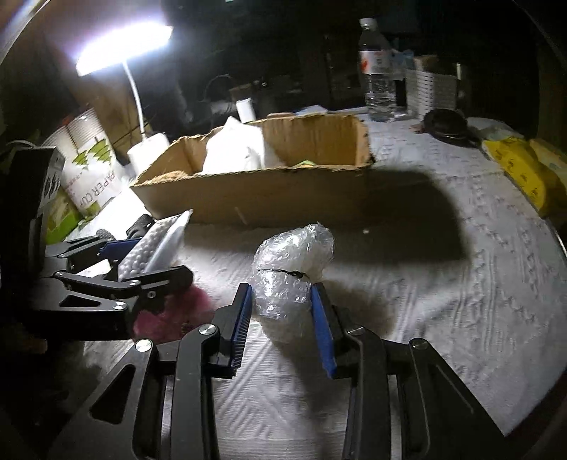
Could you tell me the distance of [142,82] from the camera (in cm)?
34.2

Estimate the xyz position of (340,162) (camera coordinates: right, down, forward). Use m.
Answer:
(0.075, -0.086, 0.261)

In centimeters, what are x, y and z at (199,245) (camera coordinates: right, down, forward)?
(-8.4, 1.4, 21.6)

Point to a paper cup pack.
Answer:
(91, 166)

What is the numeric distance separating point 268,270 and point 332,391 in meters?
0.085

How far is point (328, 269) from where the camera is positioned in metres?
0.166

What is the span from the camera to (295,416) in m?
0.094

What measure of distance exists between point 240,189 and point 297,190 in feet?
0.153

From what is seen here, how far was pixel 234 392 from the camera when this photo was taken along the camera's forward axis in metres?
0.110

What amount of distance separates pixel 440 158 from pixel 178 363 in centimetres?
35.9

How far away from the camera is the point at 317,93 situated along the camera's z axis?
1.519 ft

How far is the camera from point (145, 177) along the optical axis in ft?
0.792

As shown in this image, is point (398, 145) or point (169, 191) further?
point (398, 145)

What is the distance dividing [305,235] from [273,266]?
25 millimetres

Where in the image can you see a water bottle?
(379, 67)

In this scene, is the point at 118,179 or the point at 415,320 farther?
the point at 118,179

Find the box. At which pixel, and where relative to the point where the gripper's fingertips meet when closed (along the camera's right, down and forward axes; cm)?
(283, 191), offset (0.1, -6.7, 3.8)

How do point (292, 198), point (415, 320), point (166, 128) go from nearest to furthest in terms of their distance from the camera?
point (415, 320) → point (292, 198) → point (166, 128)

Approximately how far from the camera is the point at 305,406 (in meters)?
0.097

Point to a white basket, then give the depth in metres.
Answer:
(430,88), 0.288 metres

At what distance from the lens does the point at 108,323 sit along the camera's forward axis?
0.255 feet
